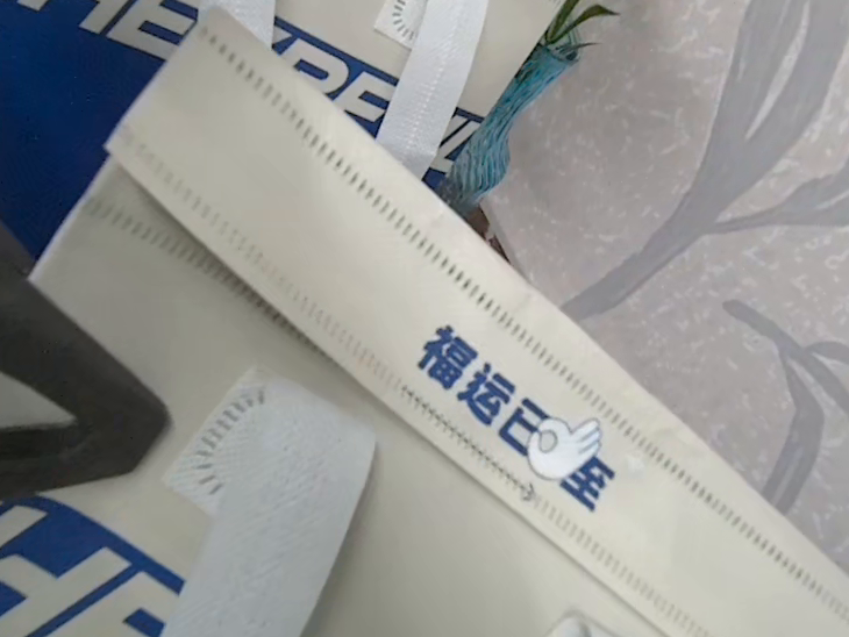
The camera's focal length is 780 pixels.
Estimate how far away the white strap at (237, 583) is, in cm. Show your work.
Actual size: about 2.2 cm
Edges: (194, 566), (312, 612)
Size in pixels = sqrt((312 - 194)^2 + (612 - 566)^2) = 127 px
Distance = focal length * actual size / size in pixels = 780 * 2.2 / 127 = 13.5 cm
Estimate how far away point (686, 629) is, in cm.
15.8
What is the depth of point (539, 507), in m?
0.151
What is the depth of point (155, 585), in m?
0.153
